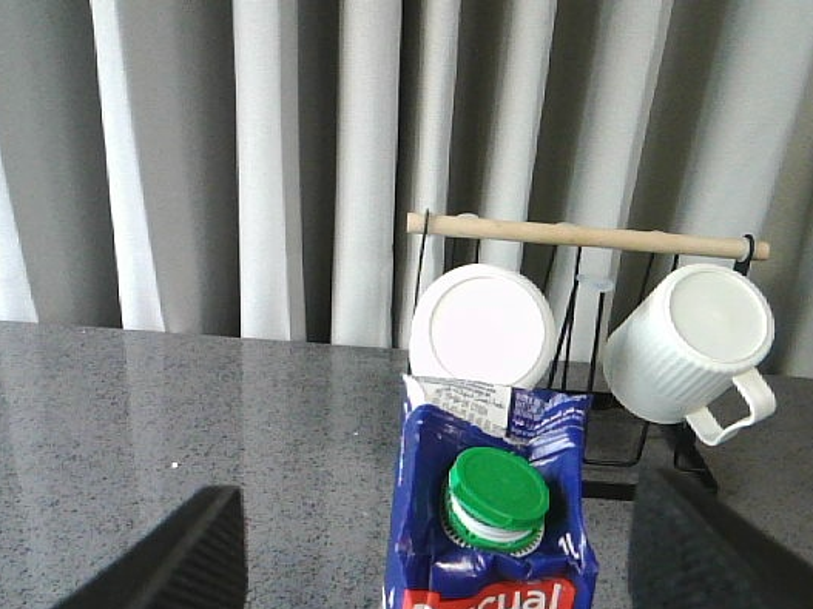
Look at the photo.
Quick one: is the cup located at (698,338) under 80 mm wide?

No.

